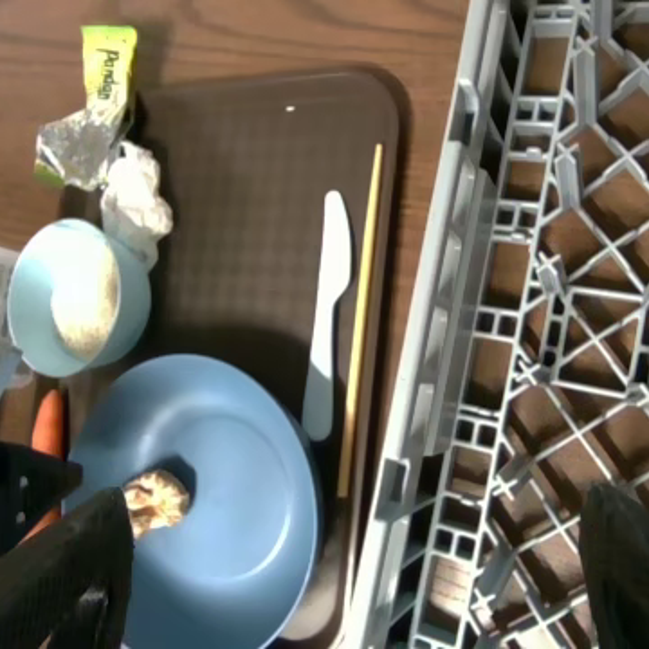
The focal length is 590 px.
Work out where to send the fingers, relative to themselves, to reach the grey rack at (442, 603). Measure in metres. Round it. -> Right by 0.05 meters; down by 0.23 meters; forward by 0.18 meters
